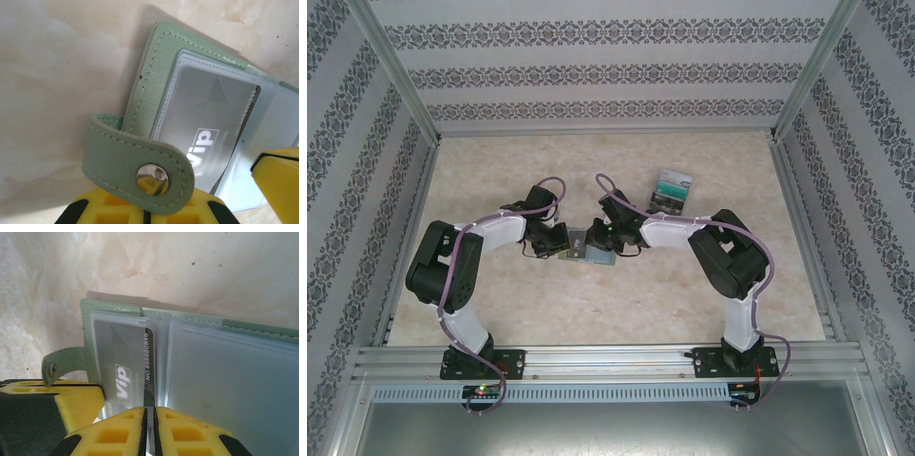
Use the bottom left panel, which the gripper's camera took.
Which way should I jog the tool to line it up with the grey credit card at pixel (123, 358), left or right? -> left
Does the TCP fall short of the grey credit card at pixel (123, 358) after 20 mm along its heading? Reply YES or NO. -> YES
